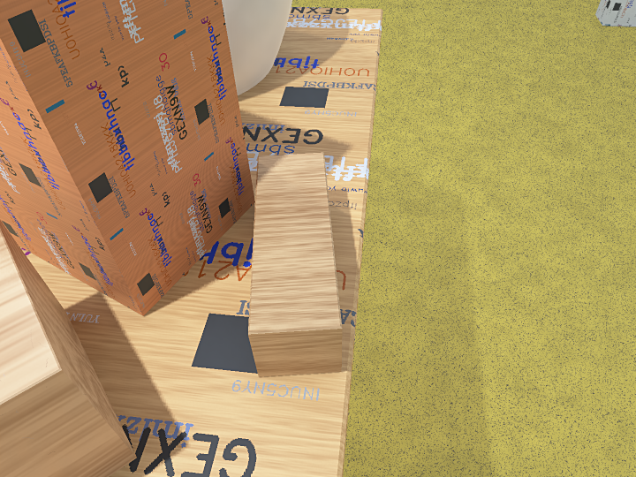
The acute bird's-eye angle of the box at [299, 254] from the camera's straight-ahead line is 1°.
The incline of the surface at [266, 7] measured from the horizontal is 80°.
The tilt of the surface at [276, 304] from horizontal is 0°.
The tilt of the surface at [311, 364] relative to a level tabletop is 90°.
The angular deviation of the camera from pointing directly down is 43°.
